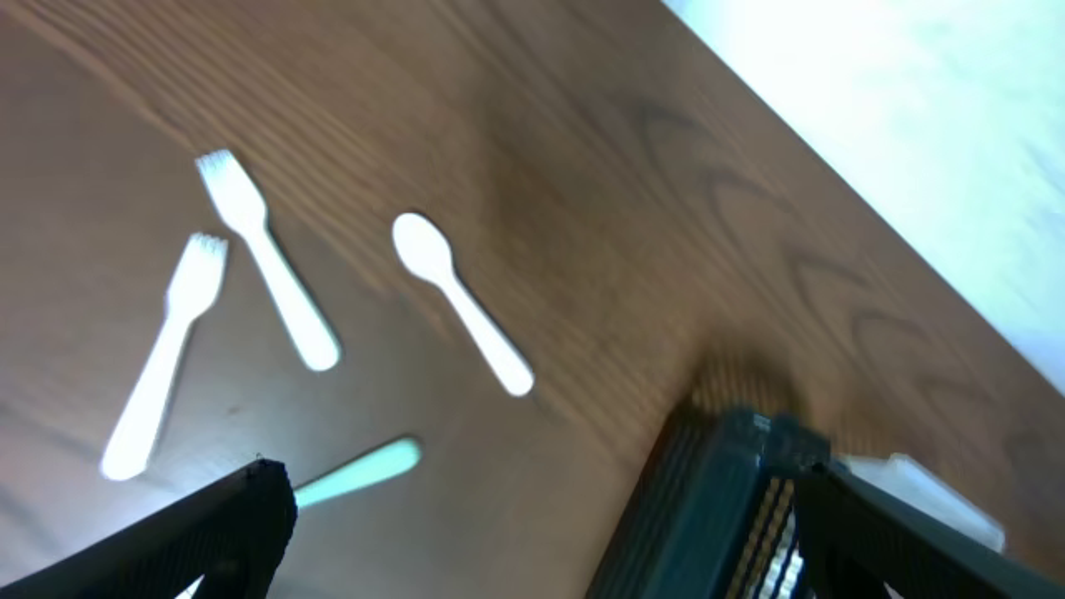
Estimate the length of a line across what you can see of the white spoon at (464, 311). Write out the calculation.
Actual span ~ 16.1 cm
Edges: (401, 216), (520, 395)
Span in pixels = sqrt((520 - 401)**2 + (395 - 216)**2) = 215 px
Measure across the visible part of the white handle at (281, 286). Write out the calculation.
Actual span ~ 10.5 cm
Edges: (251, 235), (329, 367)
Span in pixels = sqrt((329 - 251)**2 + (367 - 235)**2) = 153 px
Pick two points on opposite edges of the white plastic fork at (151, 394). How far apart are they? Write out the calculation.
Actual span ~ 16.5 cm
Edges: (117, 480), (214, 238)
Span in pixels = sqrt((214 - 117)**2 + (480 - 238)**2) = 261 px
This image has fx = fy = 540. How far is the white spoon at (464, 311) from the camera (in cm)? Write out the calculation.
Distance = focal length * actual span / span in pixels = 540 * 16.1 / 215 = 40.4 cm
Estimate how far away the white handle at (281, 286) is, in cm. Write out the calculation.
Distance = focal length * actual span / span in pixels = 540 * 10.5 / 153 = 37.1 cm
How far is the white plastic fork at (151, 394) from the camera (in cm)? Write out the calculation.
Distance = focal length * actual span / span in pixels = 540 * 16.5 / 261 = 34.1 cm
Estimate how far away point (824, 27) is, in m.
0.399
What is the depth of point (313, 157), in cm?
38.5
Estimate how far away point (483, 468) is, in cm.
40.5
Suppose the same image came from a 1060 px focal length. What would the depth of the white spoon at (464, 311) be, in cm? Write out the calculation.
Distance = focal length * actual span / span in pixels = 1060 * 16.1 / 215 = 79.4 cm
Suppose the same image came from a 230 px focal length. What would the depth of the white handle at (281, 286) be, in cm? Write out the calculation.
Distance = focal length * actual span / span in pixels = 230 * 10.5 / 153 = 15.8 cm
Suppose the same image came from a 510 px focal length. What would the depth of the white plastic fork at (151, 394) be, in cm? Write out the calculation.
Distance = focal length * actual span / span in pixels = 510 * 16.5 / 261 = 32.2 cm
